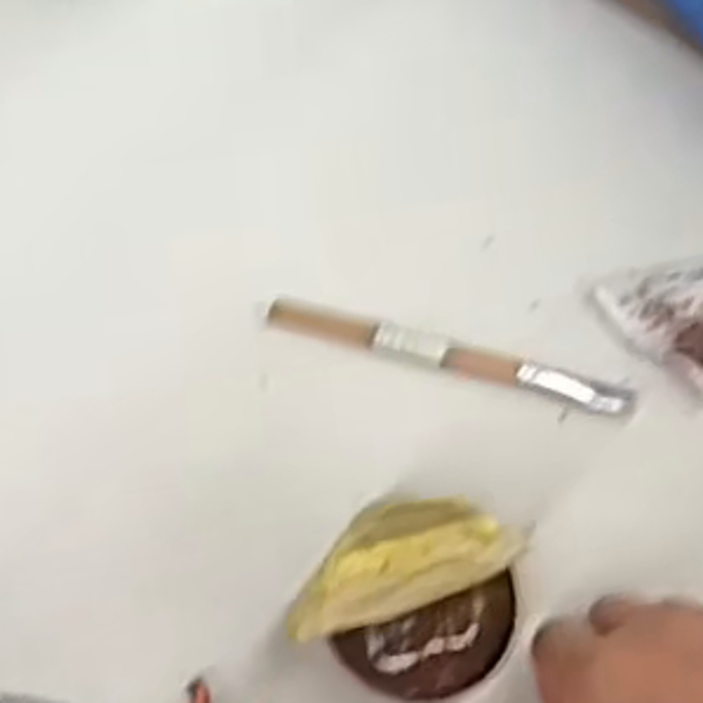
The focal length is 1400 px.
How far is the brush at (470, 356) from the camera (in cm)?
48.3
